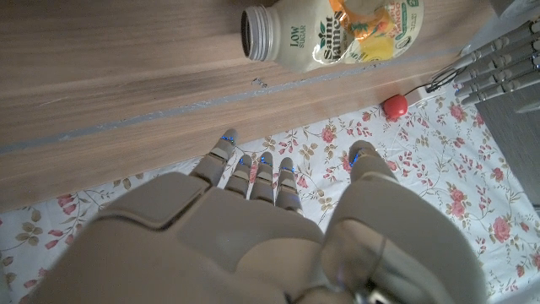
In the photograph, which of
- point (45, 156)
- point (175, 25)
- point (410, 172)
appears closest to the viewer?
point (175, 25)

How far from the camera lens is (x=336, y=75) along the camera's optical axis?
1.216 ft

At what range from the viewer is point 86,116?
0.23 meters

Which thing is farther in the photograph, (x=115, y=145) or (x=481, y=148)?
(x=481, y=148)

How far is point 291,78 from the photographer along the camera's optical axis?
1.047 feet

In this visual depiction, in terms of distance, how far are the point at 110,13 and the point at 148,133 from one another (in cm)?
21.4

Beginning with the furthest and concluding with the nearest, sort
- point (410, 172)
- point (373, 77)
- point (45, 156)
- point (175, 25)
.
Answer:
point (410, 172), point (373, 77), point (45, 156), point (175, 25)

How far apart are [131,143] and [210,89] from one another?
0.601ft

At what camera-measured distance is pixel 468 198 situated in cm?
64.2

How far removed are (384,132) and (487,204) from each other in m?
0.42

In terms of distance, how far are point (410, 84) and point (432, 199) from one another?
1.174ft

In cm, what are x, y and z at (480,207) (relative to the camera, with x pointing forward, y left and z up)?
(64.1, -73.3, -16.0)

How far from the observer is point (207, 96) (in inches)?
11.14

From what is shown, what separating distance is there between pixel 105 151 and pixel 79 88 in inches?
6.72

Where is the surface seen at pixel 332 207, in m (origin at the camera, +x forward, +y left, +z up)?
(0.551, -0.193, -0.138)

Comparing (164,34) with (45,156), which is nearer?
(164,34)

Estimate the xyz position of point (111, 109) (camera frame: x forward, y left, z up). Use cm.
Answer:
(23.2, 19.2, 5.4)

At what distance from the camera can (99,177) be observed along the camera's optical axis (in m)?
0.41

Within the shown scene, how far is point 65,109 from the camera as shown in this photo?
0.20 m

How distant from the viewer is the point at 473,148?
0.70 metres

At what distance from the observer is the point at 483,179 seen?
26.47 inches

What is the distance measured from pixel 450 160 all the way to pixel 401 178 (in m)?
0.23

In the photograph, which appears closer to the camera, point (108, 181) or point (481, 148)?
point (108, 181)
